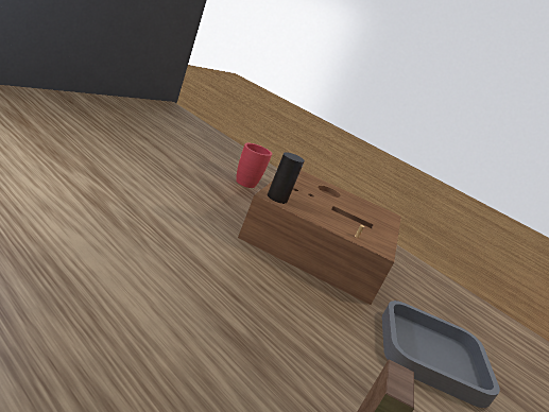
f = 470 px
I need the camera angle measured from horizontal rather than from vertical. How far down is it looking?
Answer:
22 degrees
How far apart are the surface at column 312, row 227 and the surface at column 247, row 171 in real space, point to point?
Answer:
0.243m
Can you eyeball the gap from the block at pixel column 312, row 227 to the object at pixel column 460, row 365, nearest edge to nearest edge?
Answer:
0.019m
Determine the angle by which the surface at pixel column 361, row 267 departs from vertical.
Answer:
0 degrees
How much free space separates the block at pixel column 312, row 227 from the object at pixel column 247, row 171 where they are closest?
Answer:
0.043m
